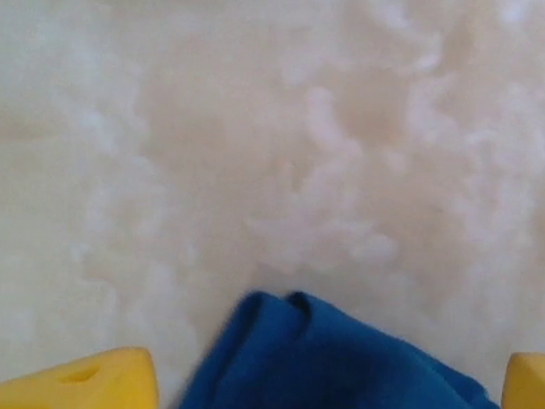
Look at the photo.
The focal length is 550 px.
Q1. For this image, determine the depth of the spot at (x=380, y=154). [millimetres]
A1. 227 millimetres

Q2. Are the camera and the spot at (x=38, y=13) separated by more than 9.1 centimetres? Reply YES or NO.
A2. YES

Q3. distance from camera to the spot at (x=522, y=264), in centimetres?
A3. 27.1 centimetres

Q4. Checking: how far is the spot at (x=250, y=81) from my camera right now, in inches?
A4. 7.8 inches

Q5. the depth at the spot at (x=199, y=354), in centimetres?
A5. 20.0 centimetres

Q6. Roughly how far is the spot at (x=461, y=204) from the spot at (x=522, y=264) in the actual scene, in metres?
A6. 0.055 metres

